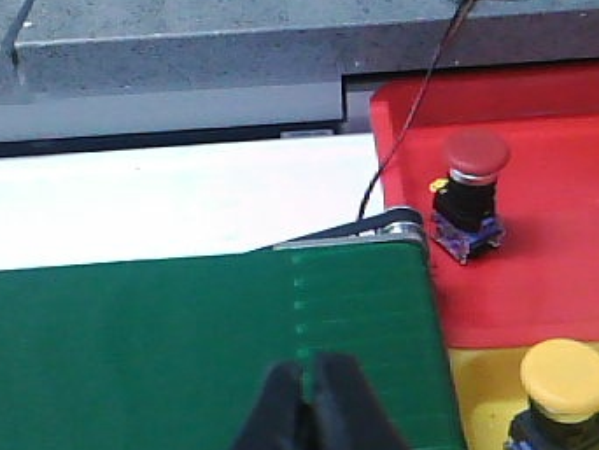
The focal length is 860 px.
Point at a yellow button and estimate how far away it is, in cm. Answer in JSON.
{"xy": [566, 377], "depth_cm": 35.6}
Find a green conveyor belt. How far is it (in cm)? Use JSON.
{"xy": [53, 400], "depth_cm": 37.7}
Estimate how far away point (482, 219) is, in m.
0.495
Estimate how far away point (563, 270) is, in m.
0.505
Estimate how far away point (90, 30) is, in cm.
58.3
